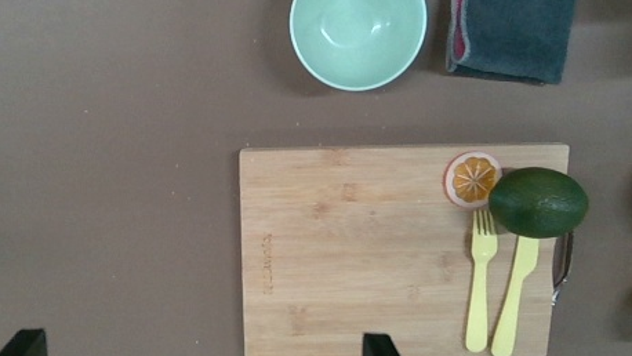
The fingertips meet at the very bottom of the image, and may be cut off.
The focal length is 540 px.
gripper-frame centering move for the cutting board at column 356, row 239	right by 13.0 cm, down by 7.6 cm
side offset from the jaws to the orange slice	right by 24.1 cm
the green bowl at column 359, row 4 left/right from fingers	right by 12.2 cm
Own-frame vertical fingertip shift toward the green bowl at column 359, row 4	up
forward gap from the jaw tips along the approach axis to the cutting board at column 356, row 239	38.1 cm
